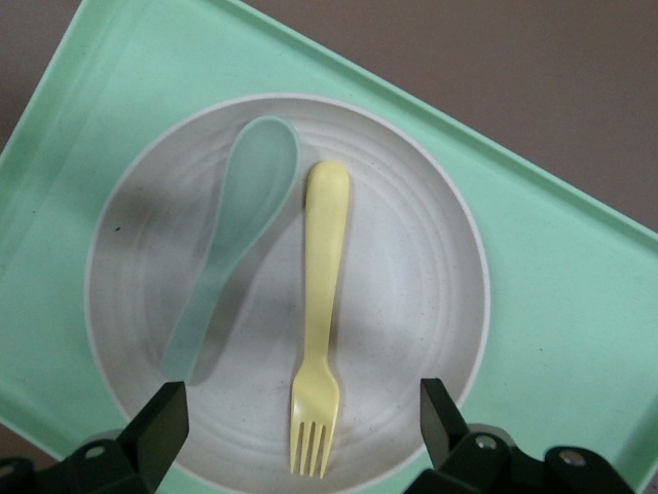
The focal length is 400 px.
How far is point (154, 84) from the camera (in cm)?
22.2
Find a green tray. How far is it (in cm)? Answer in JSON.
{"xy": [568, 376], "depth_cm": 20.5}
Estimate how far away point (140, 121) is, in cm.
22.2
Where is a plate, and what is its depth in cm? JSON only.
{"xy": [412, 297], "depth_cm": 21.0}
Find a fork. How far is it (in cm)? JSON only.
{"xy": [316, 393], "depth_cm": 20.8}
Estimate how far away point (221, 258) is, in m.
0.199
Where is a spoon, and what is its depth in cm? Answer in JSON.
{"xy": [263, 156], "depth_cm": 19.8}
